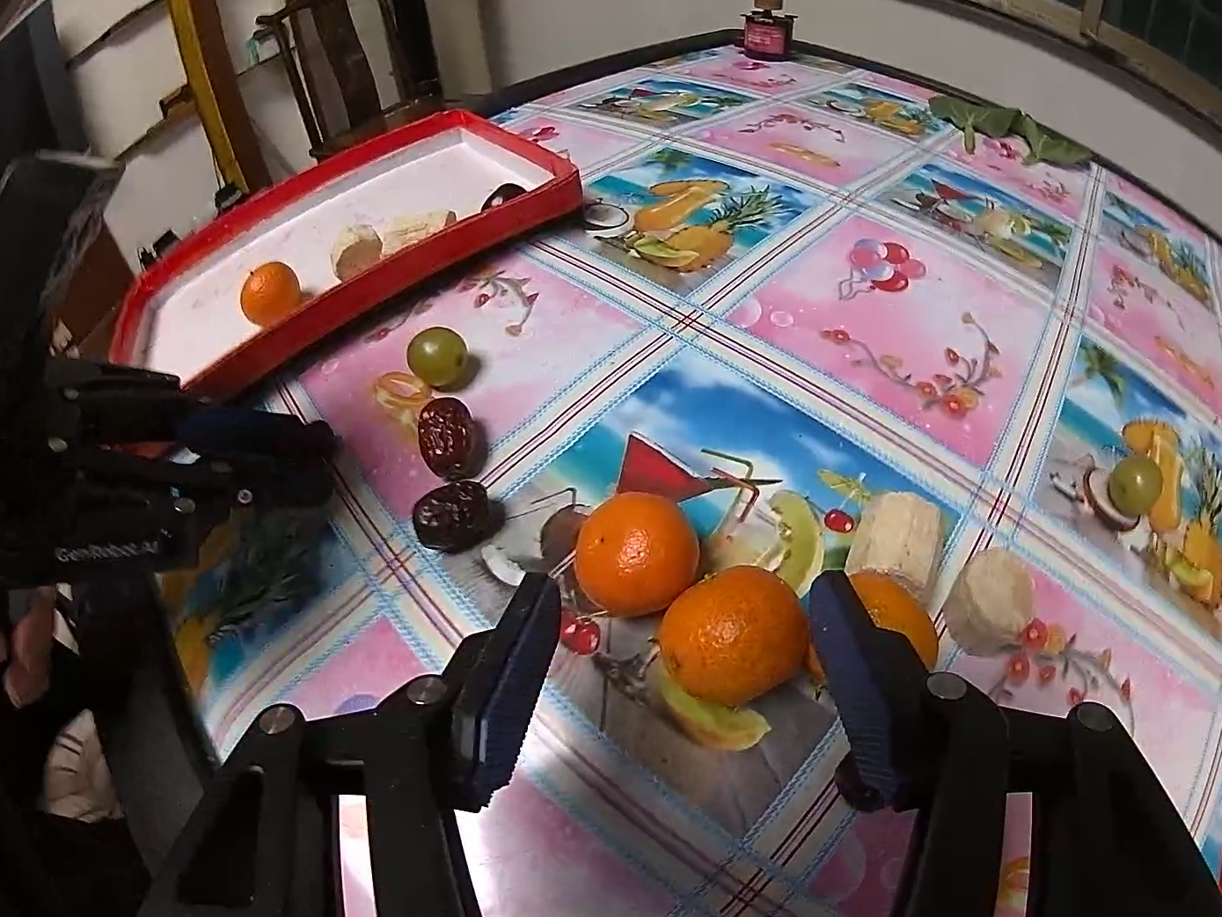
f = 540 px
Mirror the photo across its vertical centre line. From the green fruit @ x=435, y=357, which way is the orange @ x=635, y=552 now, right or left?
left
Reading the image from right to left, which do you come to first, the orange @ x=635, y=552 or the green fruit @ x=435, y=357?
the orange
